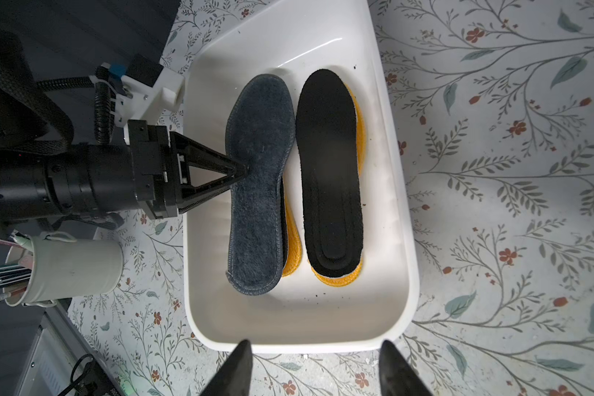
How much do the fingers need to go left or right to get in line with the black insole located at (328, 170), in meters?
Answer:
Just about 0.010 m right.
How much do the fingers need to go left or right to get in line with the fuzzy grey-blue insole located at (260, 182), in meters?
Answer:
Just about 0.072 m left.
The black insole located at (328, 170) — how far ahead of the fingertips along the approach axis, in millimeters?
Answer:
205 mm more.
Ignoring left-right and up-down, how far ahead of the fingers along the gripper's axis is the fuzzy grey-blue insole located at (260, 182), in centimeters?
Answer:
The fuzzy grey-blue insole located at (260, 182): 22.2 cm.
